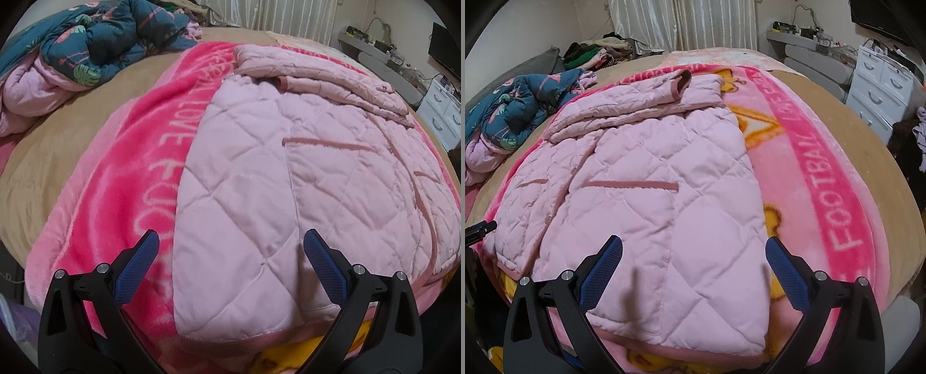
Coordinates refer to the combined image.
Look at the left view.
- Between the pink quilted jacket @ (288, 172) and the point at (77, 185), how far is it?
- 239 millimetres
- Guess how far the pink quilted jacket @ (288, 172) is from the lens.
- 148 millimetres
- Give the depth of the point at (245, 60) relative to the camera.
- 299 millimetres
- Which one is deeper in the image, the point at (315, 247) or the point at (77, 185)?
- the point at (77, 185)
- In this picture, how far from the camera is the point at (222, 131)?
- 177 millimetres
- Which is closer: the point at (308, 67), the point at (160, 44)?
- the point at (308, 67)
